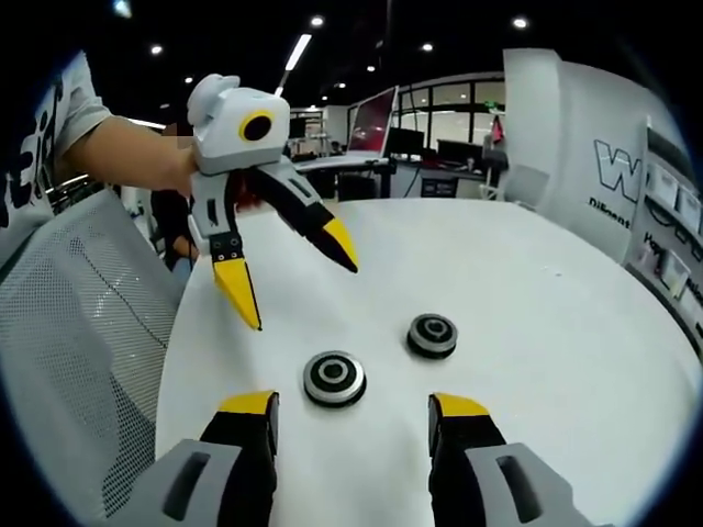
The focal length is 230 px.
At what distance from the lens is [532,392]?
0.452 ft

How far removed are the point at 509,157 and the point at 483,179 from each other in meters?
0.39

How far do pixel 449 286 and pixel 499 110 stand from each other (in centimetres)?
358.1

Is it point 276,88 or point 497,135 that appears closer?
point 497,135

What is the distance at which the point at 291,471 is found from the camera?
0.10m

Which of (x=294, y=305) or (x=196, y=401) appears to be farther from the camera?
(x=294, y=305)

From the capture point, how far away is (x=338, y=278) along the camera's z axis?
0.915ft

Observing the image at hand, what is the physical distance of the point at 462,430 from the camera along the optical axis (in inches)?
2.52

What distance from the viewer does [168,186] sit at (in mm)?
169

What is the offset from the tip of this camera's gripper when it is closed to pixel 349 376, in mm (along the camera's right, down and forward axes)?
(-7, 2, 21)

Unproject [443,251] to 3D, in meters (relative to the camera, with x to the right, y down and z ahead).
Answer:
(0.143, -0.045, 0.351)

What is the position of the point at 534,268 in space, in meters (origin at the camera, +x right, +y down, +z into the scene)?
(0.322, -0.021, 0.324)

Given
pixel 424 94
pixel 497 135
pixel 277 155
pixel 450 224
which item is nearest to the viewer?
pixel 277 155

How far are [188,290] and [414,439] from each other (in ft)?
0.98

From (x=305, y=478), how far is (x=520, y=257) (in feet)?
1.50

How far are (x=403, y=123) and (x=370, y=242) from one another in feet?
16.09

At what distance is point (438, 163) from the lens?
2107 mm

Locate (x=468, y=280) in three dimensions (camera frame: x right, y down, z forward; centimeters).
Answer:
(15.2, 0.0, 28.1)

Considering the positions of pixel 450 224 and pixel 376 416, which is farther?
pixel 450 224

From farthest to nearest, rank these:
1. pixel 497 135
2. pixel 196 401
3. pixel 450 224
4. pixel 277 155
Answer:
pixel 497 135
pixel 450 224
pixel 277 155
pixel 196 401

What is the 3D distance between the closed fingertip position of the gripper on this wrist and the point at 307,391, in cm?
4.4

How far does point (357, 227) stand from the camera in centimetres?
42.7

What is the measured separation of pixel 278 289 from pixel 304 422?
0.16 meters

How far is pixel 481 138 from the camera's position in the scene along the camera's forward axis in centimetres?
259.7

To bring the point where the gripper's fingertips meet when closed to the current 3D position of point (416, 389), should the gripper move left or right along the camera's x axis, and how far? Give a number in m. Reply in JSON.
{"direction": "right", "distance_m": 0.043}

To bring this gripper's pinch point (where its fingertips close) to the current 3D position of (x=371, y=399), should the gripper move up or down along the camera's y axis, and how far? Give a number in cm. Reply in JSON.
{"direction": "down", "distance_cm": 2.2}

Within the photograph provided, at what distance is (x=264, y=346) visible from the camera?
185mm
